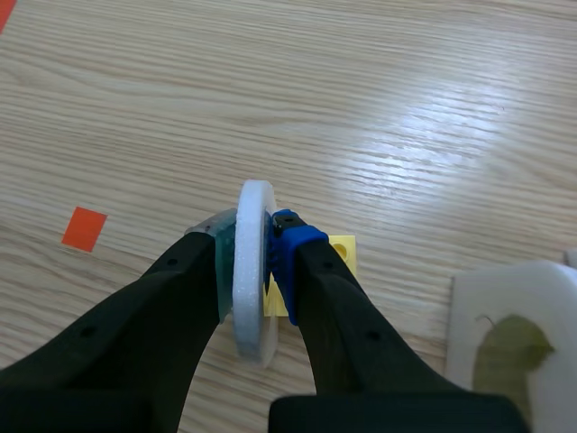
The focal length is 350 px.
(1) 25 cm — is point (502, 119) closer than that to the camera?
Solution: yes
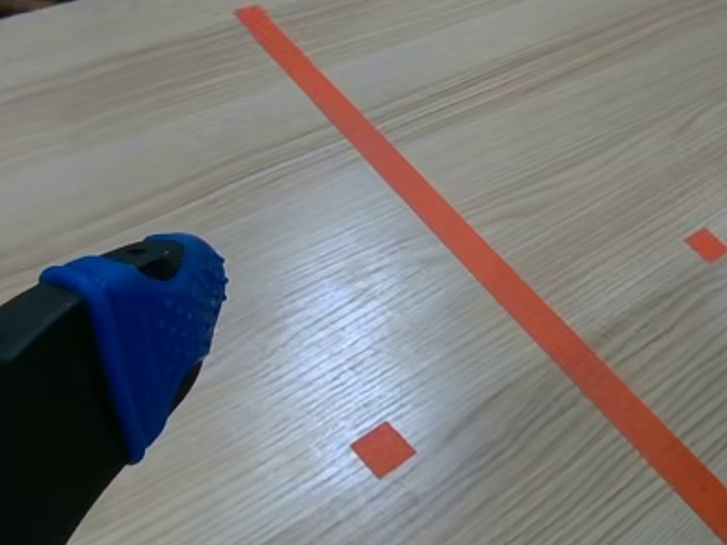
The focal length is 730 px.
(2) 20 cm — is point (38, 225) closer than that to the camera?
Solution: no
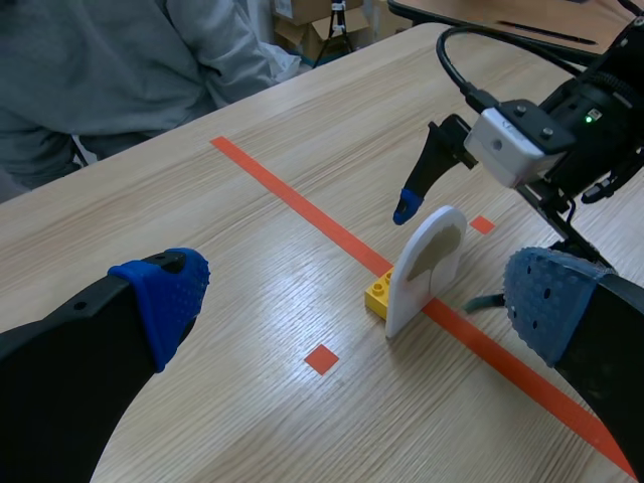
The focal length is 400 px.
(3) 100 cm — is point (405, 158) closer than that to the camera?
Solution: yes
